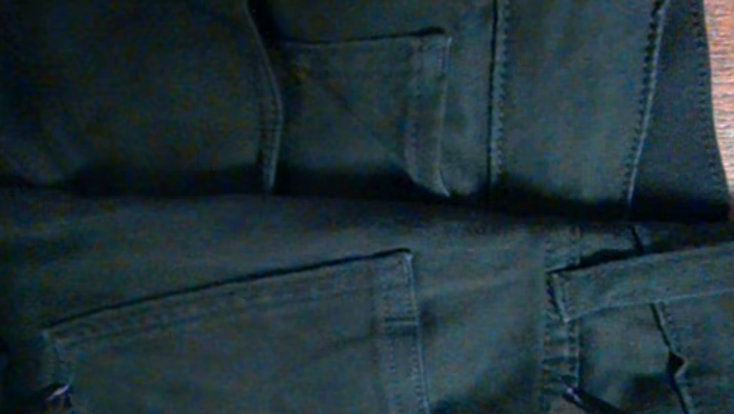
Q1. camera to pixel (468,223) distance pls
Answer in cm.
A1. 16.2

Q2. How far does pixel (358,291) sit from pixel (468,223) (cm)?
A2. 4.2

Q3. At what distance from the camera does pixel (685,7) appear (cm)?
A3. 14.7

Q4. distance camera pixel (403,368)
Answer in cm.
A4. 17.3

